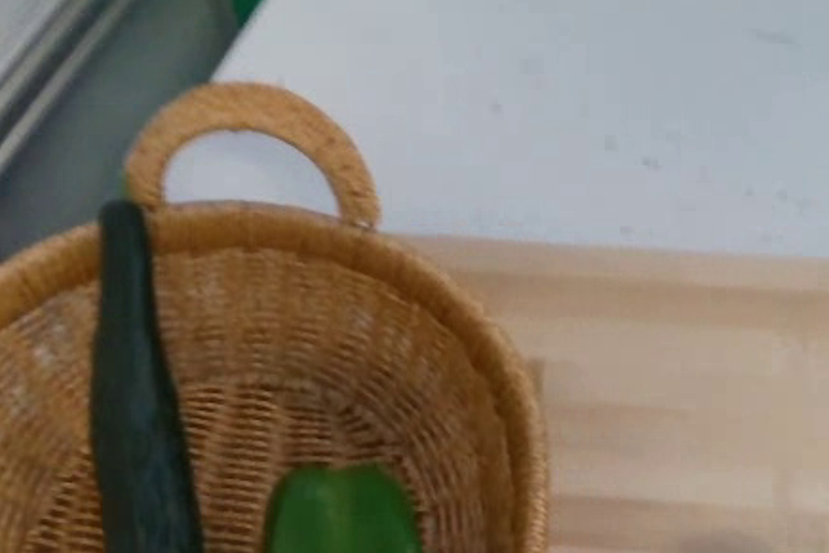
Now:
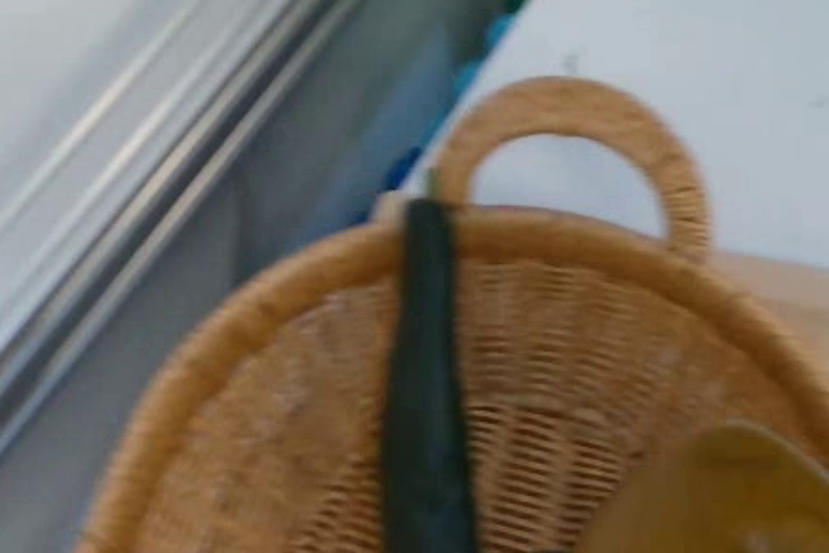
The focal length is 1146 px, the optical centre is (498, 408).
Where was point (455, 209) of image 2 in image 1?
[151, 209]
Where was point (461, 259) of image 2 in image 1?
[164, 255]
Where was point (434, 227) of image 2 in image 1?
[131, 226]
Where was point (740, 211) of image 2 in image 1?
[431, 201]
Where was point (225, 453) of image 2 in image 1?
out of view
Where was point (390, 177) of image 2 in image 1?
hidden
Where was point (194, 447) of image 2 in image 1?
out of view
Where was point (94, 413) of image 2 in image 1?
out of view
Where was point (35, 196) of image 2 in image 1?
out of view
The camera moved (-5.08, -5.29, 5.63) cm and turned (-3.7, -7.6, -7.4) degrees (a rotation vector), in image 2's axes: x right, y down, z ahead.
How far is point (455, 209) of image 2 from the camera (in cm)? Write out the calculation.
In image 1: (151, 209)
Lens distortion: small
With the camera's turn undone = (151, 209) rotated by (3.7, 7.6, 7.4) degrees = (340, 106)
Disparity in x = 340 - 455 = -115 px
Pixels from centre = 340 - 498 = -158 px
Depth = (focal length * move right - pixels from centre * move ahead) / disparity = (1146 * (-5.08) - (-158) * 5.63) / (-115) = (-5821.68 - (-889.54)) / (-115) = -4932.14 / (-115) = 42.9 cm
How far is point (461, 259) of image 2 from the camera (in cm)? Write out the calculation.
In image 1: (164, 255)
Lens distortion: small
With the camera's turn undone = (164, 255) rotated by (3.7, 7.6, 7.4) degrees = (347, 153)
Disparity in x = 347 - 461 = -114 px
Pixels from centre = 347 - 498 = -151 px
Depth = (focal length * move right - pixels from centre * move ahead) / disparity = (1146 * (-5.08) - (-151) * 5.63) / (-114) = (-5821.68 - (-850.13)) / (-114) = -4971.55 / (-114) = 43.6 cm
